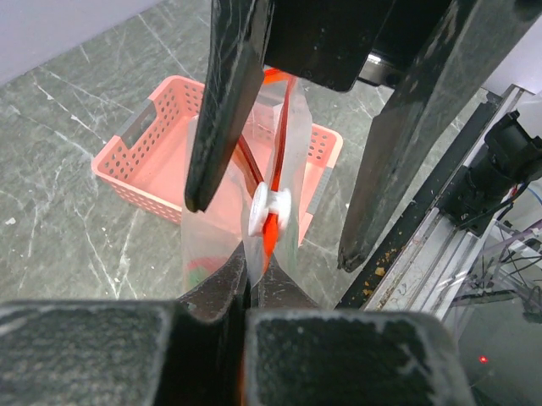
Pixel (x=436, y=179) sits 0.563m from the camera.
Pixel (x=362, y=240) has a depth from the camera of 0.091m.
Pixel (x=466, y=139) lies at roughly 0.609m from the camera.
